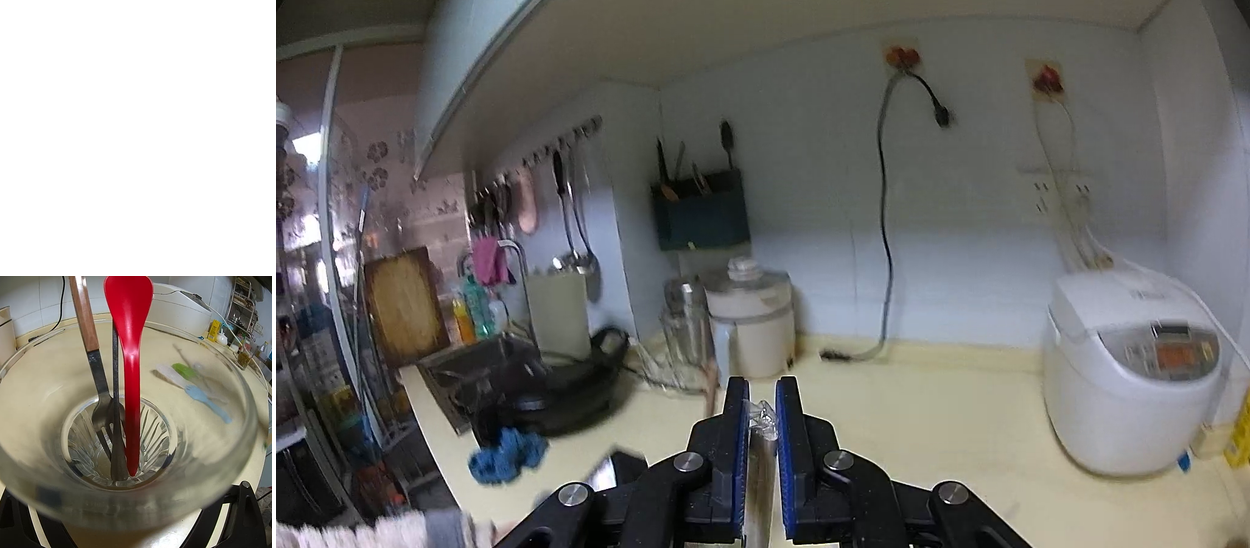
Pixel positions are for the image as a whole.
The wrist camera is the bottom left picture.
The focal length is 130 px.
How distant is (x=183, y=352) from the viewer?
31.0 cm

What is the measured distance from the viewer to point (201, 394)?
198mm

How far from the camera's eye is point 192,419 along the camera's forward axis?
16.0cm

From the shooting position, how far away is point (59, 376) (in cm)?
18.7

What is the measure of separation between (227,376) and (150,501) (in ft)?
1.142

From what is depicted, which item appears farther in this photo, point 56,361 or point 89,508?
point 56,361

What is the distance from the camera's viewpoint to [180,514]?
8.4cm

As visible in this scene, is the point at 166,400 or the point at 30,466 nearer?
the point at 30,466

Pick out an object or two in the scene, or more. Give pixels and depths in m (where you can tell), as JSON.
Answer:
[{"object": "clear glass cup", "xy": [27, 464]}, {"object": "wood-handled fork", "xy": [93, 363]}, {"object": "thin dark utensil", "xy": [115, 402]}, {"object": "red spoon", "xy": [131, 380], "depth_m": 0.062}]

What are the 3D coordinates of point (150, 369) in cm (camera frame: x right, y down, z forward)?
(2.6, -7.7, 22.3)

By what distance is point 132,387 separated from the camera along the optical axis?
63mm

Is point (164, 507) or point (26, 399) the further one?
point (26, 399)

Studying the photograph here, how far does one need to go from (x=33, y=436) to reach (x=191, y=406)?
0.704ft

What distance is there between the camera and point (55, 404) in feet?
0.486

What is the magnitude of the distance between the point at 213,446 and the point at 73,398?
0.194 metres

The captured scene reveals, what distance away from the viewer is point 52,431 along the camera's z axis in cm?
12.5

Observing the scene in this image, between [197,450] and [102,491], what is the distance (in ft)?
0.357

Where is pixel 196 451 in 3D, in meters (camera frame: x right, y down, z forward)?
(0.070, 0.045, 0.130)
